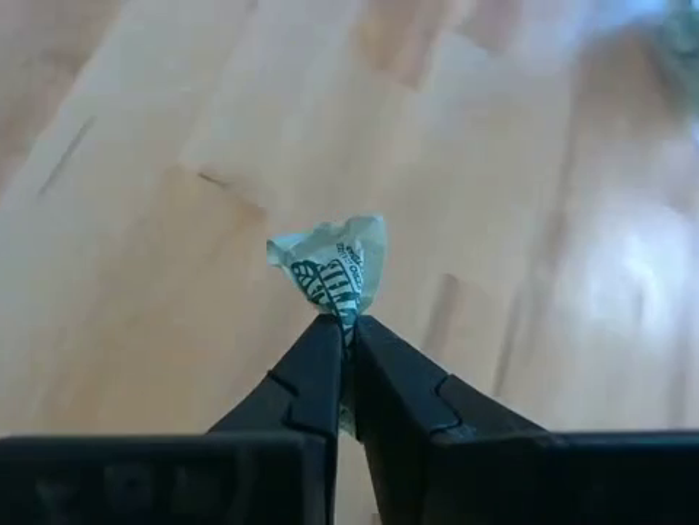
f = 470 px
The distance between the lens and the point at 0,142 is 15.7 cm.
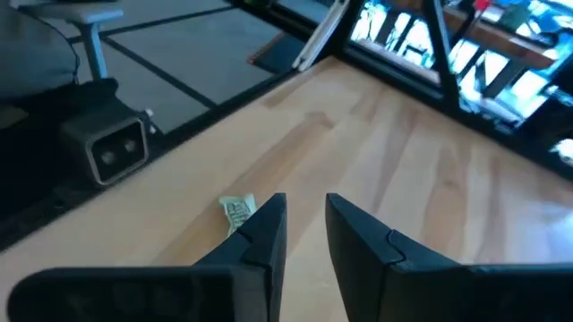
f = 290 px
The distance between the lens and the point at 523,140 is 45.2 cm.
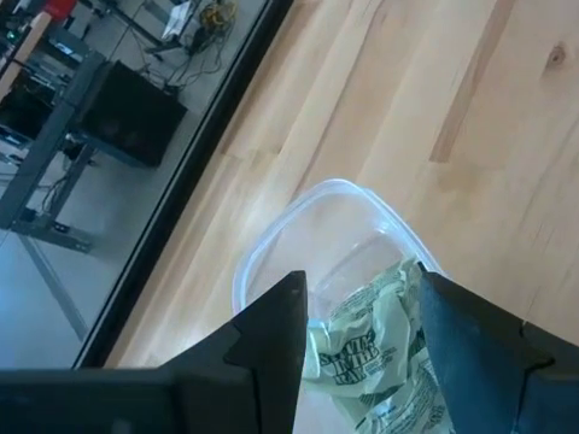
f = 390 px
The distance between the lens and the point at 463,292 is 8.7 cm.
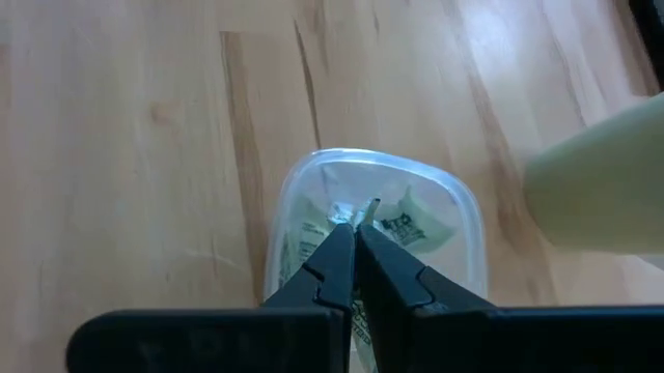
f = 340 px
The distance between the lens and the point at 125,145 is 15.1 cm.
